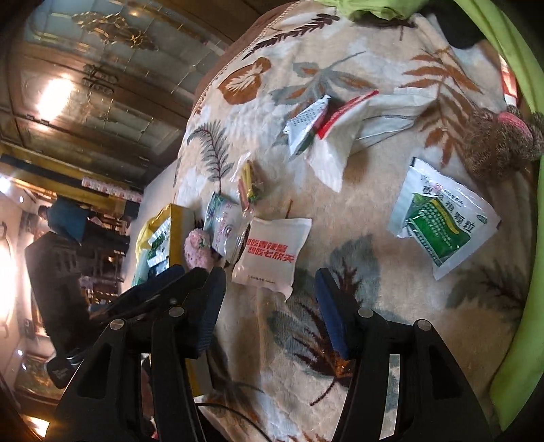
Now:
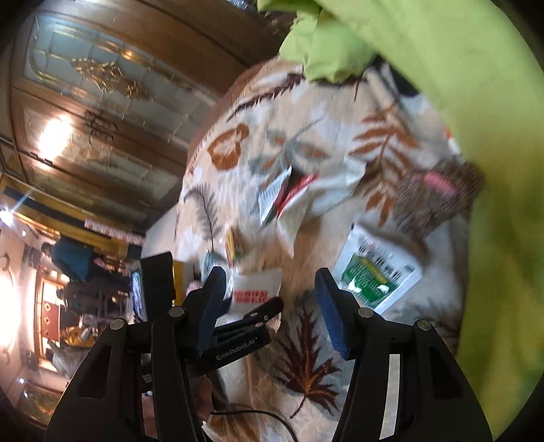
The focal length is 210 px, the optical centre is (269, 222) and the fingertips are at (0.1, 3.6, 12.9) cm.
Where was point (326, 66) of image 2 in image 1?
[373, 0]
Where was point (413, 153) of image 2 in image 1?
[474, 97]
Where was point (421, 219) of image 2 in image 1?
[500, 158]
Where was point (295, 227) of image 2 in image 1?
[345, 151]
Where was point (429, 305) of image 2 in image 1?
[494, 269]
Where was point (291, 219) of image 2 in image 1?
[340, 141]
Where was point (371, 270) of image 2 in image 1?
[442, 215]
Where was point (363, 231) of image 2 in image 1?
[426, 169]
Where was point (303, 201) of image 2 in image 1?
[355, 121]
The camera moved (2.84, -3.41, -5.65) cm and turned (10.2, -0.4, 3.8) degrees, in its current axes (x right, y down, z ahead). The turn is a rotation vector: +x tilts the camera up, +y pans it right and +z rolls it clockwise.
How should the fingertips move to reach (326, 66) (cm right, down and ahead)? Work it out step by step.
Match in image 1: (373, 0)
Lens distortion: too large to triangulate
Depth by eye ≈ 20.6 cm
Right of the camera ≈ 7.3 cm
Down from the camera ≈ -19.9 cm
From the fingertips = (right, down, depth) - fingertips = (7.3, -19.9, 20.6) - (0.1, 3.6, 12.9) = (7.2, -23.5, 7.7) cm
Between the fingers? no
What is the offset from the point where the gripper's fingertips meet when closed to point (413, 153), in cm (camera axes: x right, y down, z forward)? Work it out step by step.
Match in image 1: (474, 97)
Lens distortion: too large to triangulate
Depth by eye ≈ 15.7 cm
Right of the camera ≈ 13.7 cm
Down from the camera ≈ -6.5 cm
From the fingertips = (right, down, depth) - fingertips = (13.7, -6.5, 15.7) - (0.1, 3.6, 12.9) = (13.6, -10.1, 2.8) cm
Between the fingers? no
